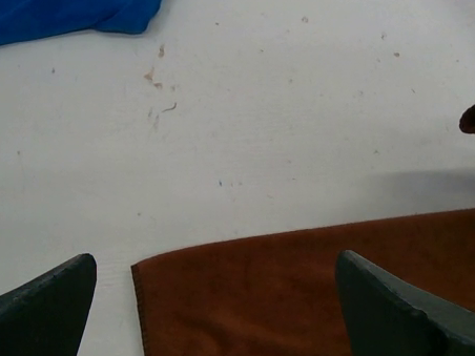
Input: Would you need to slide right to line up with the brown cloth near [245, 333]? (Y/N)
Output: Y
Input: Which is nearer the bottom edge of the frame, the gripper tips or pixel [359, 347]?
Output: Pixel [359, 347] is nearer the bottom of the frame than the gripper tips.
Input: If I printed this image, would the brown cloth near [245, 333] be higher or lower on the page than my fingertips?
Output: The brown cloth near [245, 333] is lower in the image.
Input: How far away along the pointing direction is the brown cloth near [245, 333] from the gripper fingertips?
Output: The brown cloth near [245, 333] is 0.053 m ahead.
